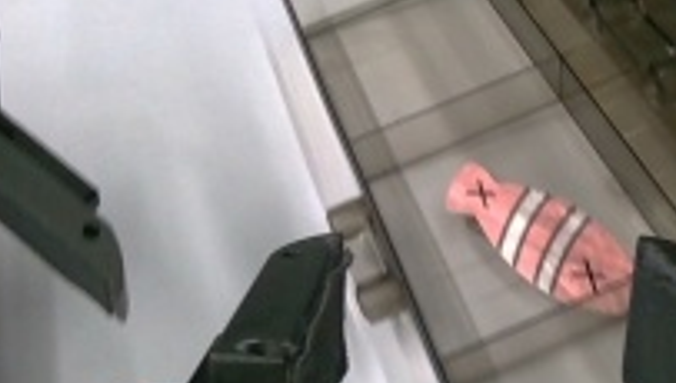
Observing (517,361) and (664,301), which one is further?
(517,361)

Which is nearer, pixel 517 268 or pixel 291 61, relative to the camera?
pixel 517 268

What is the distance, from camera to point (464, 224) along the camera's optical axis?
20.1 cm

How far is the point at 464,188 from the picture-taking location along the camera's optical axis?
20.0cm

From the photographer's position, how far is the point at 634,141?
19.4 cm

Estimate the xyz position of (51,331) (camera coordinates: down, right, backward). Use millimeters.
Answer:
(40, -80, -212)

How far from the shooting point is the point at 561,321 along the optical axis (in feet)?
0.57

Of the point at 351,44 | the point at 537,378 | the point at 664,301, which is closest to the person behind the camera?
the point at 664,301

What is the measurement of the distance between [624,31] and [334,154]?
98 mm

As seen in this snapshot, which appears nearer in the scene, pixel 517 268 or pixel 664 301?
pixel 664 301

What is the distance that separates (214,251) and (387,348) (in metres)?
0.06

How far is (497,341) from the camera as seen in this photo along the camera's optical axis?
17.6 cm

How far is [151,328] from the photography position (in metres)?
0.20

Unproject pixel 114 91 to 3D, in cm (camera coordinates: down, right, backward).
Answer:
(-3.5, -7.9, -27.1)

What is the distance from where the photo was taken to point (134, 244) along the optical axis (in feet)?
0.74

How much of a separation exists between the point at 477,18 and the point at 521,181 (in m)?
0.07

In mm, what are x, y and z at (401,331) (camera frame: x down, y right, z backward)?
(36, 17, -186)

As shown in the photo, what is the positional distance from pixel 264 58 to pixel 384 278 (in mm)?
118

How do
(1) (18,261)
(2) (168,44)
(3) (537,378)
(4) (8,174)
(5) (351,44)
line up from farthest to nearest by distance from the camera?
(2) (168,44) > (5) (351,44) > (1) (18,261) > (3) (537,378) > (4) (8,174)

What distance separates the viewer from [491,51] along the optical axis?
0.24 m

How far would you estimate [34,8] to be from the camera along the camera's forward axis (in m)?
0.32

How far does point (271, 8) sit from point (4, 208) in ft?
0.54

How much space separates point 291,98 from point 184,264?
6.9 centimetres
